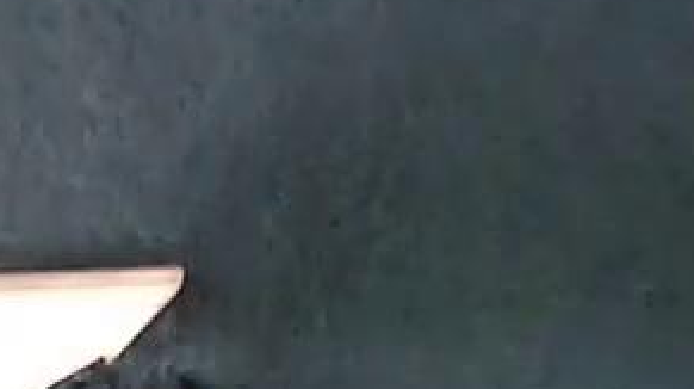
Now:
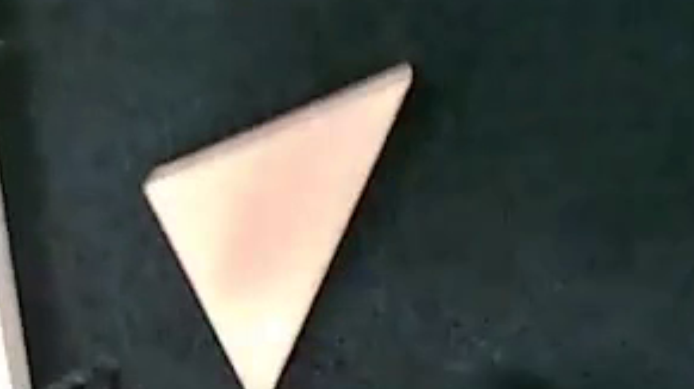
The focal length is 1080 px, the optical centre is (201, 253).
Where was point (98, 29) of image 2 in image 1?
out of view
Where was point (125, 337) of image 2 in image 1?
out of view
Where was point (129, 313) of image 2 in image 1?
out of view
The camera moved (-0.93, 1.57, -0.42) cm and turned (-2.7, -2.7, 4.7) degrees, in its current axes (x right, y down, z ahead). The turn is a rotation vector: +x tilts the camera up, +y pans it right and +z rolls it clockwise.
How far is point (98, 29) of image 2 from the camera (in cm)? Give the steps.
Match in image 1: out of view, so can't triangulate
Depth ≈ 12.9 cm
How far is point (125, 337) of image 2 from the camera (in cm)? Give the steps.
Match in image 1: out of view, so can't triangulate
Depth ≈ 14.5 cm
